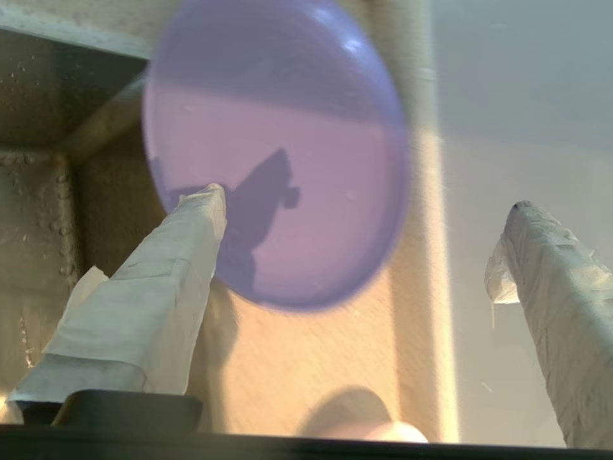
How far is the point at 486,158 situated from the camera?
304 millimetres

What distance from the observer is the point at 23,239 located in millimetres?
381

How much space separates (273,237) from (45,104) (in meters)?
0.190

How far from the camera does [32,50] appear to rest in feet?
0.730

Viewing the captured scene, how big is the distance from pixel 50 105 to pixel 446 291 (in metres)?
0.328

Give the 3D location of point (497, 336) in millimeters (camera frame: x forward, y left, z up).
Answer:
(304, -146, -81)

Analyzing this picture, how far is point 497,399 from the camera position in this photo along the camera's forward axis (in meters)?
0.307

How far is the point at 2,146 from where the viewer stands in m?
0.369

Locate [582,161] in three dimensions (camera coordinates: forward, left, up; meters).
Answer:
(0.257, -0.180, 0.044)

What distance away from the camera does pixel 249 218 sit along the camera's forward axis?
247 millimetres

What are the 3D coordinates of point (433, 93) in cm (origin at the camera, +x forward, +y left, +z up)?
(33.4, -10.5, 11.3)

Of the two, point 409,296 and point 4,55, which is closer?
point 4,55

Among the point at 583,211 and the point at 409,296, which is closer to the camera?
the point at 583,211

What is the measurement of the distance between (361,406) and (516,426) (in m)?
0.118

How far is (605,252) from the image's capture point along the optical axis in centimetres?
25.0

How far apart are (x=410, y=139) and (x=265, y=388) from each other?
0.741 feet

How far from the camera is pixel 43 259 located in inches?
15.37

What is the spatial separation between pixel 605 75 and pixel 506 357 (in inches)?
8.02

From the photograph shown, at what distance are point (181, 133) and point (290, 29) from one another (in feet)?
0.379

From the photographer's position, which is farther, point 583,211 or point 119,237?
point 119,237

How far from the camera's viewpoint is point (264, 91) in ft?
0.882
